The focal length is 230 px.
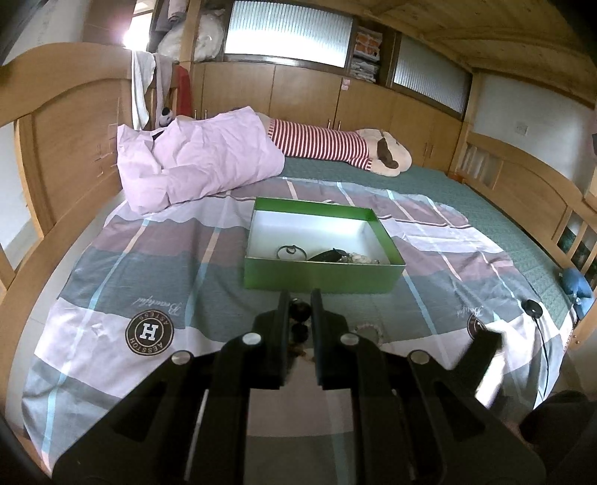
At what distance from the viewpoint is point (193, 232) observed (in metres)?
0.458

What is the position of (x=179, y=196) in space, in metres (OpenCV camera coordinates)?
(-0.307, -0.105, 0.529)

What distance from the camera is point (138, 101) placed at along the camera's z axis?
0.493 m

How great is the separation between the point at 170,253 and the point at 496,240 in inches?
44.62

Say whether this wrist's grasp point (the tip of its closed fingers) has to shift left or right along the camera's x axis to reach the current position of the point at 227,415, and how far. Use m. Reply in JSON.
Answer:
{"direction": "left", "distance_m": 0.018}

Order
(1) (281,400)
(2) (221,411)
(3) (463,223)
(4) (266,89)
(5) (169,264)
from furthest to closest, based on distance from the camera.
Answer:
(4) (266,89), (3) (463,223), (5) (169,264), (1) (281,400), (2) (221,411)

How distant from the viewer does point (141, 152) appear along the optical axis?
0.482m

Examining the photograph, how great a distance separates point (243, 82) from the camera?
1.010 meters

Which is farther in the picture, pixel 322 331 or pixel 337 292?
pixel 337 292

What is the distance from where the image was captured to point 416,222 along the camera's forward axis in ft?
2.236

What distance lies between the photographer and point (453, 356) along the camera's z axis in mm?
291

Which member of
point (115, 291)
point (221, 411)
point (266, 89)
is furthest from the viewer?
point (266, 89)

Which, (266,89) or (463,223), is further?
(266,89)

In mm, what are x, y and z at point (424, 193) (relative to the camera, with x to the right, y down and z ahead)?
(603, -210, 966)

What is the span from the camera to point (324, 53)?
103.0 centimetres

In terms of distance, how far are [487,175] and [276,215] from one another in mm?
1597

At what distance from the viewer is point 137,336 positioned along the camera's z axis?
0.250m

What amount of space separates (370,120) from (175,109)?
110.8 cm

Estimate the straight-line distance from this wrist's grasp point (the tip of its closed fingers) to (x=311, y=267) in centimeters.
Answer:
22.2

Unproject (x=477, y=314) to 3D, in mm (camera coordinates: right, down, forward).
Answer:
(388, 169, 365)

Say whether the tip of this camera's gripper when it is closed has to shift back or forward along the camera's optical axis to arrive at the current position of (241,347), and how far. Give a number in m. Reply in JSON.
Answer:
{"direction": "back", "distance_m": 0.058}

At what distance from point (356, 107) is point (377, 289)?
1.189m

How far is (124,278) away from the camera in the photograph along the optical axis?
0.325 m

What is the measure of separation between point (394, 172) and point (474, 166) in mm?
917

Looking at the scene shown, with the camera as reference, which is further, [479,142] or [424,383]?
[479,142]

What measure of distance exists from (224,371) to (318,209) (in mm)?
484

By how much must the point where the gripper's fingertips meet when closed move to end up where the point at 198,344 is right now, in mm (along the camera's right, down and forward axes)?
(-133, 109, 131)
